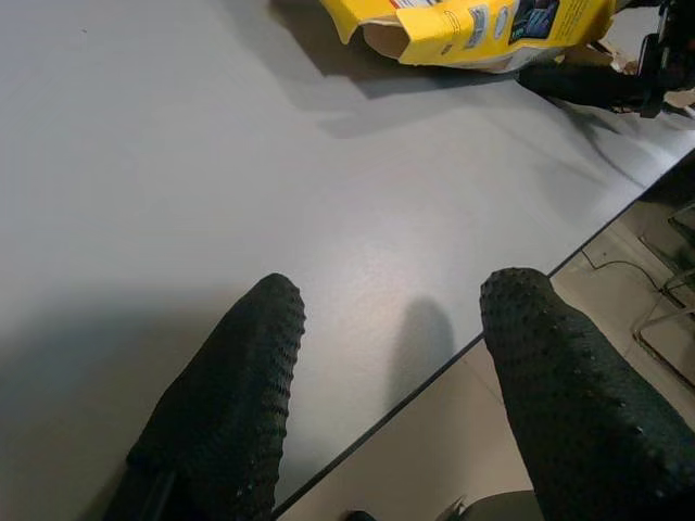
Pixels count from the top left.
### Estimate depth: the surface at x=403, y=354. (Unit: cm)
Roughly 11.5cm

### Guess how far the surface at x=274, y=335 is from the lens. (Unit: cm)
Roughly 9.4cm

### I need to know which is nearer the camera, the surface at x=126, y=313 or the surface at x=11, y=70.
The surface at x=126, y=313

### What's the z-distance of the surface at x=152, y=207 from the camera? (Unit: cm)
Roughly 11.2cm

